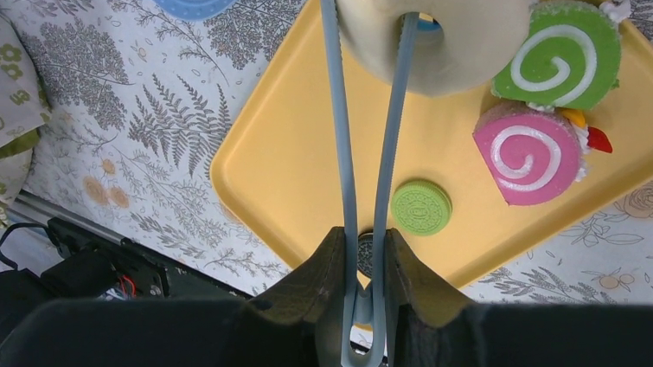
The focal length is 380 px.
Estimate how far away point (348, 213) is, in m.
0.135
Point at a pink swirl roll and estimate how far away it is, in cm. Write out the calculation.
Location: (525, 138)
Edges: (490, 169), (572, 128)
Apparent span = sqrt((572 - 490)**2 + (169 - 128)**2) = 92 px
True span ~ 4.7 cm
Distance from the camera = focal length * true span / apparent span = 380 * 4.7 / 92 = 19.4 cm
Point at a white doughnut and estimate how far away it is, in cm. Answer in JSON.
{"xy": [477, 4], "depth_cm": 11.0}
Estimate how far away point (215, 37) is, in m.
0.291
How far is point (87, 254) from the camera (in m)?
0.469
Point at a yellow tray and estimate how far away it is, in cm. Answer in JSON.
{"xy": [273, 165], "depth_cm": 32.2}
